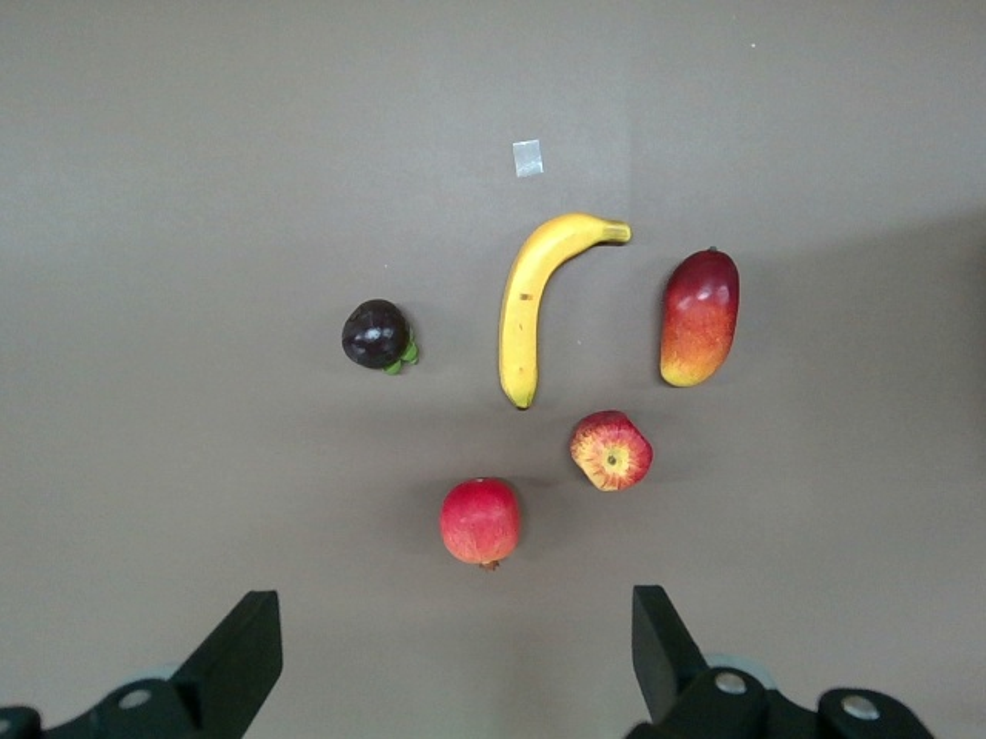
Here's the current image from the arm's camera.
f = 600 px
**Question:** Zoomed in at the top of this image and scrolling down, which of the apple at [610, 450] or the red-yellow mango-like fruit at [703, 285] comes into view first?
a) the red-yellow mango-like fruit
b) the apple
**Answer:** a

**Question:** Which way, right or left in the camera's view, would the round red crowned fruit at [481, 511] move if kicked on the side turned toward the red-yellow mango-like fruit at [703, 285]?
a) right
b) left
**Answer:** b

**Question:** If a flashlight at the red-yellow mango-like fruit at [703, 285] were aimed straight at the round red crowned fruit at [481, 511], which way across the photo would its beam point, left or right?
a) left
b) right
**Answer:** a

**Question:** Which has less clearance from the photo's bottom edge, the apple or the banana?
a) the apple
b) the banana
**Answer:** a

